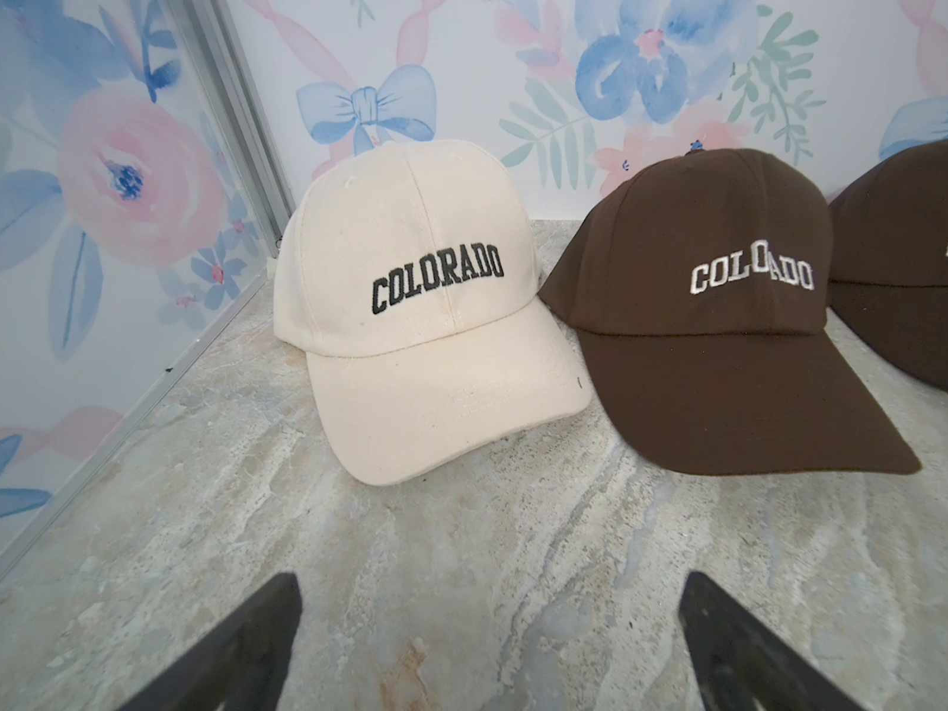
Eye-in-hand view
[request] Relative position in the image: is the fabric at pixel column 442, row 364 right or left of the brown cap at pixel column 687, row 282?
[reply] left
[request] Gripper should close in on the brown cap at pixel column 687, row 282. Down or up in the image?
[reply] up
